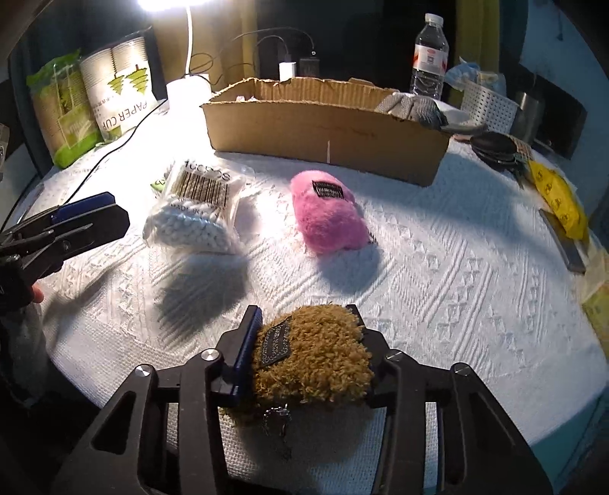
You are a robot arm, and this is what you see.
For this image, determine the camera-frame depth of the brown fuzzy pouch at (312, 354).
Approx. 7.9 cm
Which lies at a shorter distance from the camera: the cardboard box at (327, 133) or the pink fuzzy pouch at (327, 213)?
The pink fuzzy pouch
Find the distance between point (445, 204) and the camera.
Approx. 19.8 cm
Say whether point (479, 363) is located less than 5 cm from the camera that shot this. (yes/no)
No
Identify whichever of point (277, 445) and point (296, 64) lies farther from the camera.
Point (296, 64)
